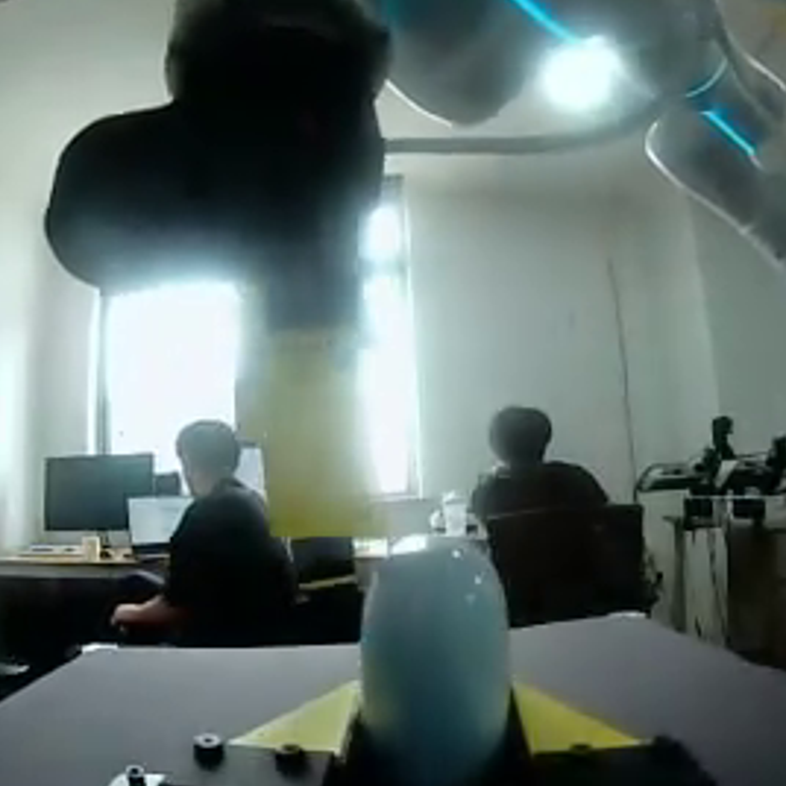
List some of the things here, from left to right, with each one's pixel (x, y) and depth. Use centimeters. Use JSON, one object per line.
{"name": "computer monitor", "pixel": [80, 494], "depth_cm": 230.0}
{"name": "computer monitor", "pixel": [153, 523], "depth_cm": 212.8}

